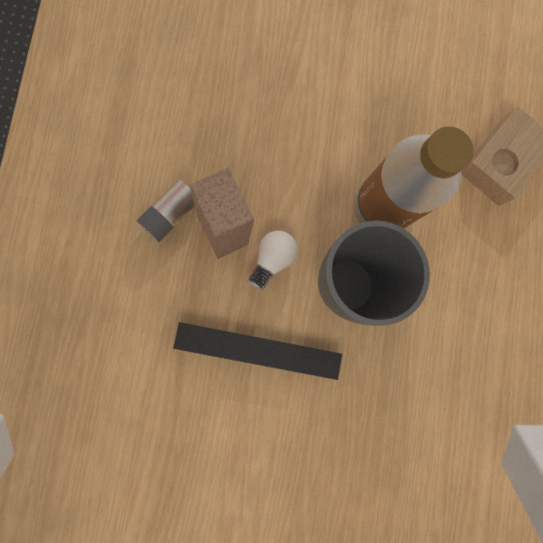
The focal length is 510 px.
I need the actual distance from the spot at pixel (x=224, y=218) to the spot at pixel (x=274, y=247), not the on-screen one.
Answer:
approximately 3.2 inches
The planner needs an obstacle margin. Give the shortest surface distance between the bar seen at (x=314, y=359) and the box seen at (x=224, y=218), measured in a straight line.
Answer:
approximately 2.3 inches
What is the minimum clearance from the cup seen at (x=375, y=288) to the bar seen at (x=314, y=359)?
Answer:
approximately 1.2 inches
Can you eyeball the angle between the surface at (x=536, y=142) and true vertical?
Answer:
approximately 90°
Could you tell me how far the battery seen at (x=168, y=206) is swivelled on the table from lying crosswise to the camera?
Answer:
approximately 47°
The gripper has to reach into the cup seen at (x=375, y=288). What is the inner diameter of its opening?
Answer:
approximately 2.6 inches
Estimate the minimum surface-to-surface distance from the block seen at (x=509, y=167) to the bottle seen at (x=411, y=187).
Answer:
approximately 2.0 inches
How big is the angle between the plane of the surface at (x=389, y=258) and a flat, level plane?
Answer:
approximately 83°
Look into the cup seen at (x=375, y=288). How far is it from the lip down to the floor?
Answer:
approximately 3.6 inches
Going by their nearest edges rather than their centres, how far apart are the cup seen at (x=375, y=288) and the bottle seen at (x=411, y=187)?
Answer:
approximately 0.7 inches
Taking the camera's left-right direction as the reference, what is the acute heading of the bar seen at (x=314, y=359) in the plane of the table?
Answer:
approximately 11°
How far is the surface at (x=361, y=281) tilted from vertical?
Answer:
approximately 90°
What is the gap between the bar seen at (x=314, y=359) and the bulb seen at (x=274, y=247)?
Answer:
approximately 1.5 inches
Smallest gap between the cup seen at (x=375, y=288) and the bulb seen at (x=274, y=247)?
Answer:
approximately 0.9 inches
